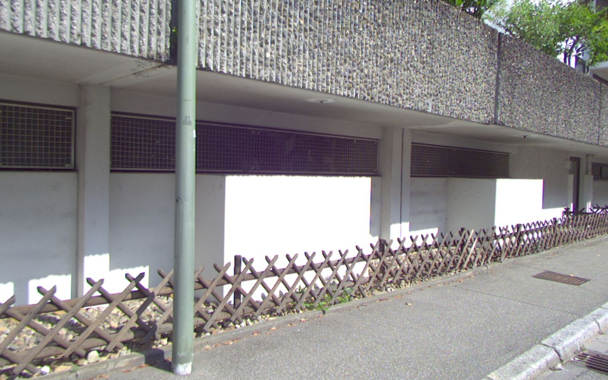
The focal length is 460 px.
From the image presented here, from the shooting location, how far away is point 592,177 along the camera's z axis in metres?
14.9

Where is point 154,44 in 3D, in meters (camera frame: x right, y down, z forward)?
(-1.01, -0.94, 2.98)

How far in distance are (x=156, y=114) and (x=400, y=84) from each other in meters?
2.75

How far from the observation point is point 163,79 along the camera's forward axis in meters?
4.02

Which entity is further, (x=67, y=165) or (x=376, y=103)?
(x=376, y=103)

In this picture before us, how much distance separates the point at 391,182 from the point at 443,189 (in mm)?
1923

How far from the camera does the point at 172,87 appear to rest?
177 inches

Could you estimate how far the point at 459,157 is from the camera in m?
9.75

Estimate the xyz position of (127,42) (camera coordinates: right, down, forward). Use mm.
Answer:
(-1144, -926, 2866)

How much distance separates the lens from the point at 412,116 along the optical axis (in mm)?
6412

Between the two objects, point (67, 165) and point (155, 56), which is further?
point (67, 165)

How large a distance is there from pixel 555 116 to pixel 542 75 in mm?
878

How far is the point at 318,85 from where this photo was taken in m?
4.15

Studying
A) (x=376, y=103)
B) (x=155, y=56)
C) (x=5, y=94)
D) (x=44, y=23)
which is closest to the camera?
(x=44, y=23)

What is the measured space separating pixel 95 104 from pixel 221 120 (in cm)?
167

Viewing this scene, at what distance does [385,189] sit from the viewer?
25.6ft

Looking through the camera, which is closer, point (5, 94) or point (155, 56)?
point (155, 56)

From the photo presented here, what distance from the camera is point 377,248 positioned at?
7.70m

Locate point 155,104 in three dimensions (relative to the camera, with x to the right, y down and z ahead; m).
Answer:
(-1.63, -0.90, 4.86)

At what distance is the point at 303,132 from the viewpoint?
21.5ft

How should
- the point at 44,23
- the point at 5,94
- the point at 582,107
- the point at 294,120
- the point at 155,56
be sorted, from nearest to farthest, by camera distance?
the point at 44,23 → the point at 155,56 → the point at 5,94 → the point at 294,120 → the point at 582,107

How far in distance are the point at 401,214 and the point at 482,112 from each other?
2.18 meters

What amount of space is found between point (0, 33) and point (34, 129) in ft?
5.59
